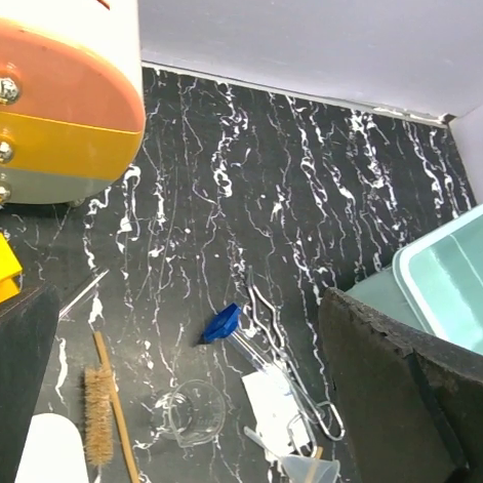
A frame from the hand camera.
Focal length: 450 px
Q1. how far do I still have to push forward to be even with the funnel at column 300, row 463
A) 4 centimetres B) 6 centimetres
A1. A

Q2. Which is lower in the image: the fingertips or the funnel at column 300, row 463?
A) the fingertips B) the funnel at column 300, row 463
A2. B

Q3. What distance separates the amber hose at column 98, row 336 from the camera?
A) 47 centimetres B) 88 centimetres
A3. A

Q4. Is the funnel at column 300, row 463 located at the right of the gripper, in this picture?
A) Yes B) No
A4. A

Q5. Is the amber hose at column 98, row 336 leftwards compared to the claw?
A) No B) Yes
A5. B

